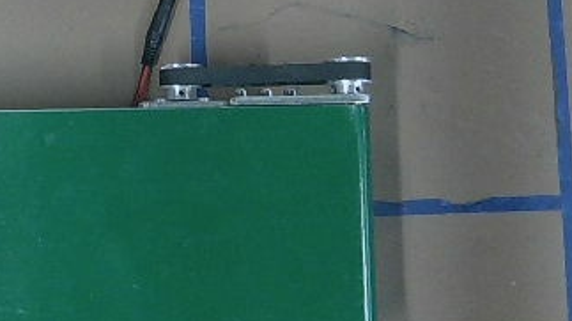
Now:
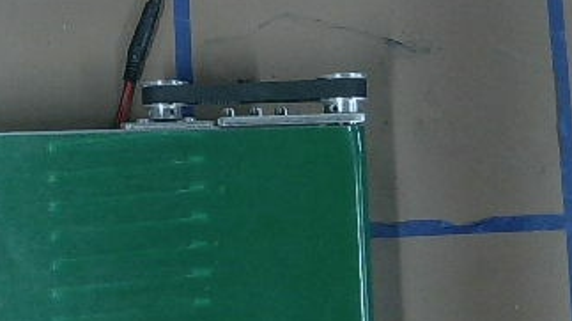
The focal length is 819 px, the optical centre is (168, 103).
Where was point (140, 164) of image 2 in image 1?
[156, 140]
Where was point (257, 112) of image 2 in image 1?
[267, 93]
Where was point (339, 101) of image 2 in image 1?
[344, 84]
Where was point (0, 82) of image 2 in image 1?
[25, 65]
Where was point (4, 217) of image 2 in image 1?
[29, 188]
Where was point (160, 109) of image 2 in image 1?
[176, 89]
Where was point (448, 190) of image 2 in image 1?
[449, 171]
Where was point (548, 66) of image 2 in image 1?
[546, 54]
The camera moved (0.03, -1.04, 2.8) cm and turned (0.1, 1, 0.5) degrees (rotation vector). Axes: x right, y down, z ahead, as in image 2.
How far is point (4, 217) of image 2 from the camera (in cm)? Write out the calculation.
In image 1: (29, 188)
Lens distortion: small
Corrected for the turn = (29, 188) rotated by (-0.1, -1, -0.5) degrees = (15, 191)
Shift in y = 191 − 217 = -26 px
Pixels from centre = 191 − 103 = 88 px
Depth = (focal length × move down − pixels from centre × move ahead) ÷ shift = (819 × (-1.04) − 88 × 2.8) ÷ (-26) = (-851.76 − 246.4) ÷ (-26) = -1098.16 ÷ (-26) = 42.2 cm
